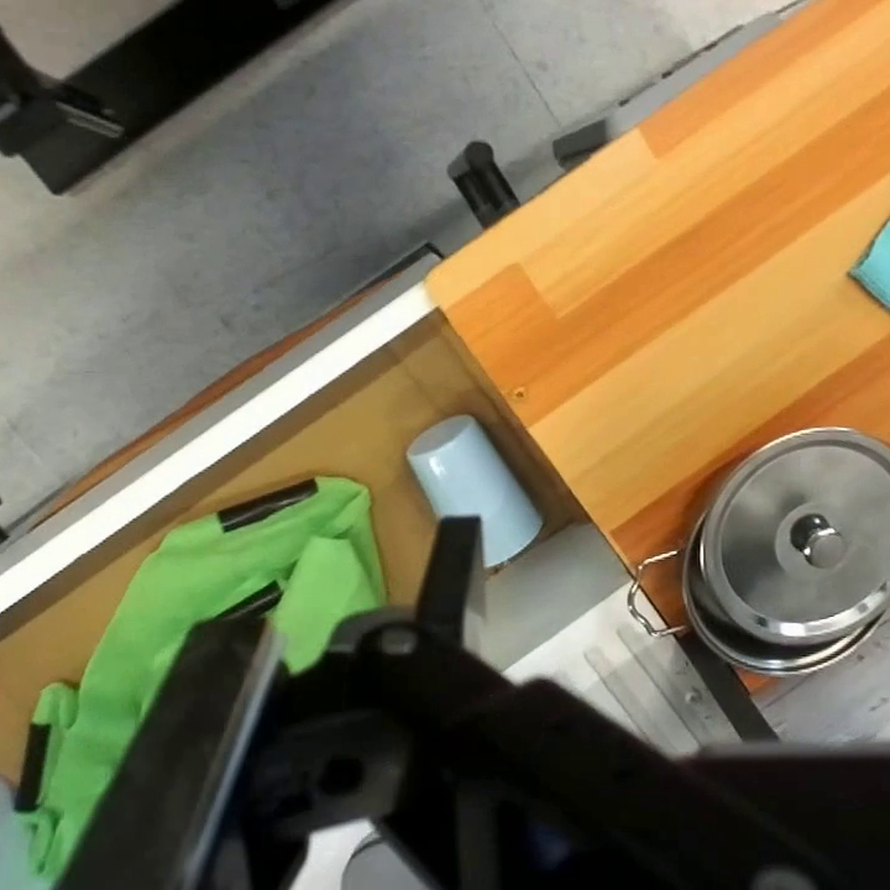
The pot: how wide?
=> 4.5 inches
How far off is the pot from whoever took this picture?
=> 15.4 inches
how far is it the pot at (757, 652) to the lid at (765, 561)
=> 1.7 inches
